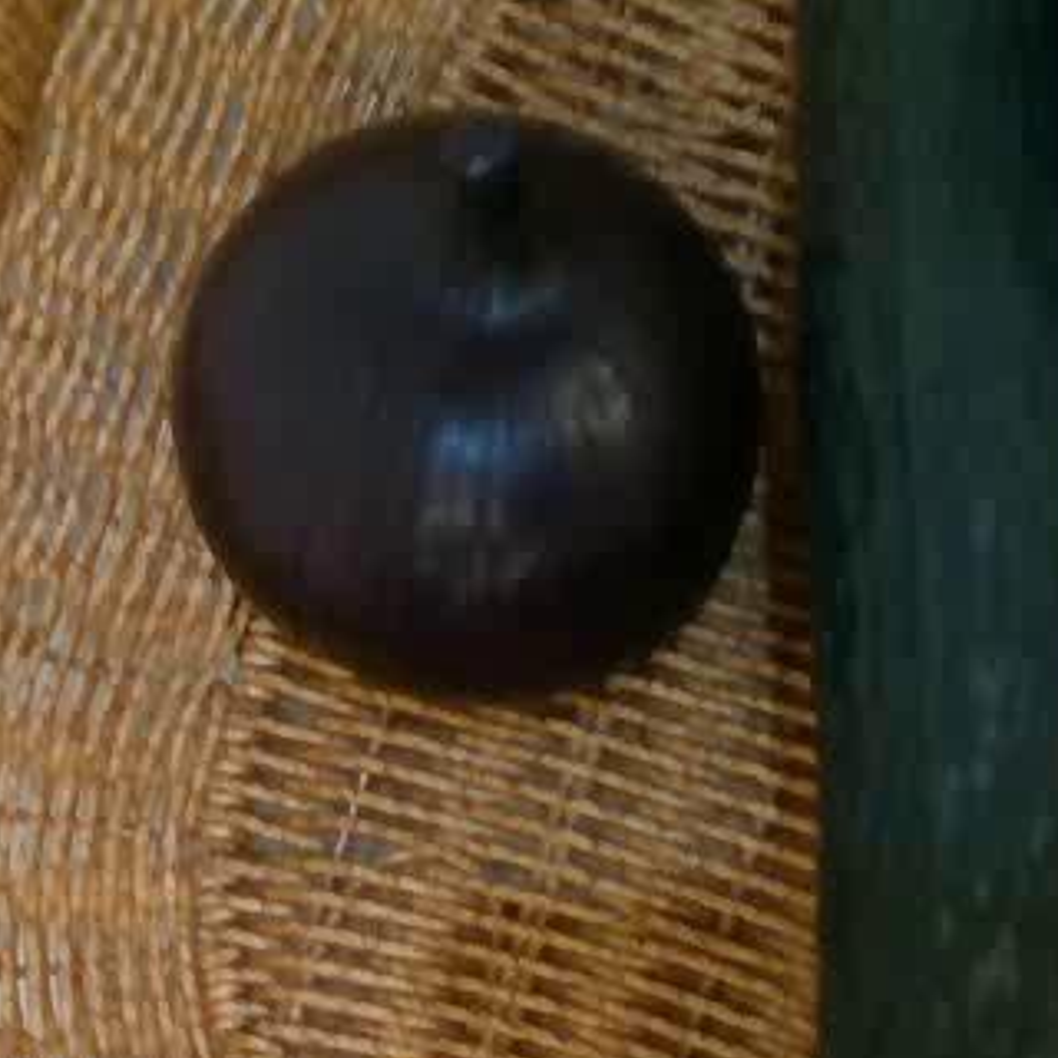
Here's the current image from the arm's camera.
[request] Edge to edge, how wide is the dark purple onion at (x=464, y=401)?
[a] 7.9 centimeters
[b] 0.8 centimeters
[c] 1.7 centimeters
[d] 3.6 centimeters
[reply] a
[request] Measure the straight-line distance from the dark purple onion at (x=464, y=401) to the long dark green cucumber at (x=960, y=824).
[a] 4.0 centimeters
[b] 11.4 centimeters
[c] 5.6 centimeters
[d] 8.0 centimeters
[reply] d
